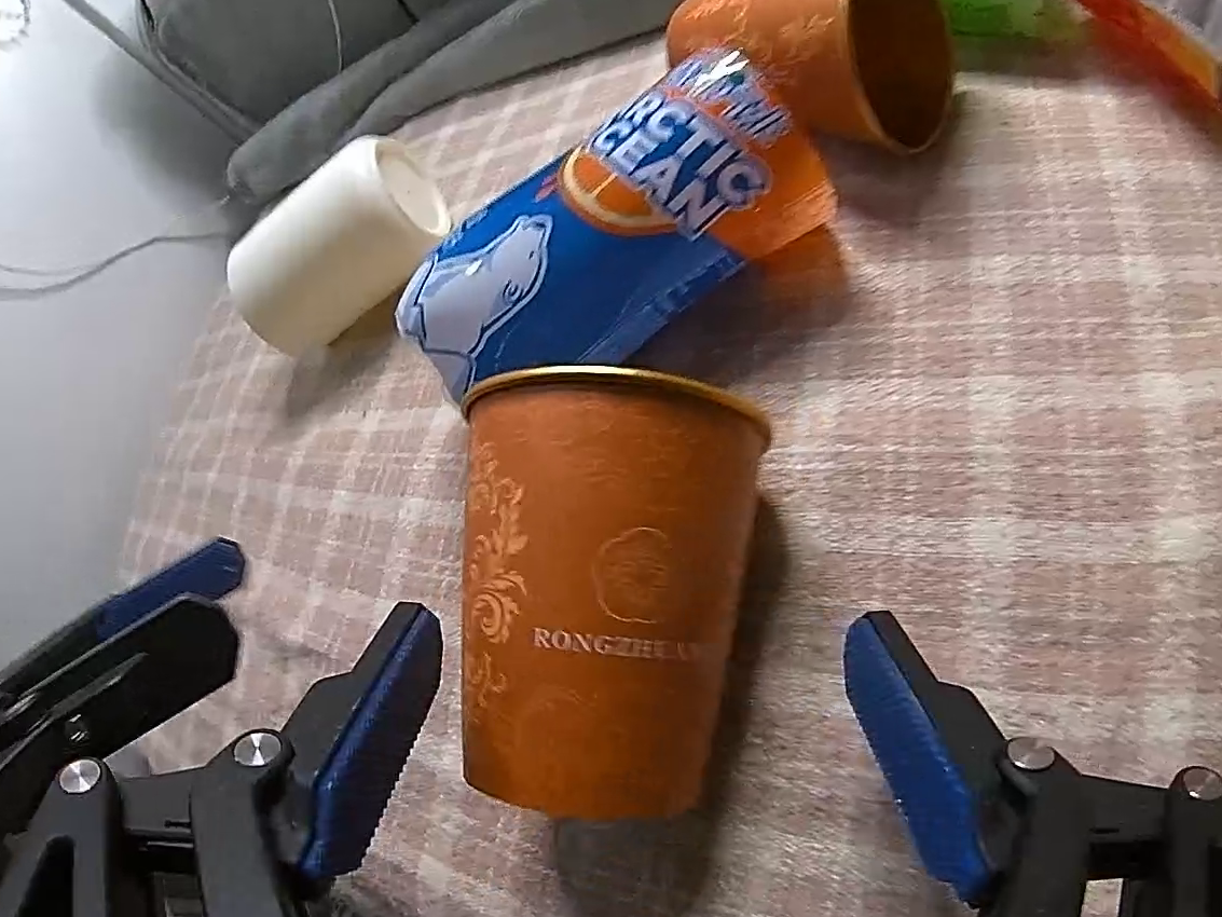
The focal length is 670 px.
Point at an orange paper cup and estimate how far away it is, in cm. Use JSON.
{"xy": [612, 495], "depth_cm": 11.8}
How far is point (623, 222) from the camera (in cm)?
16.5
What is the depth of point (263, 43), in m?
0.395
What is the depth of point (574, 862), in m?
0.152
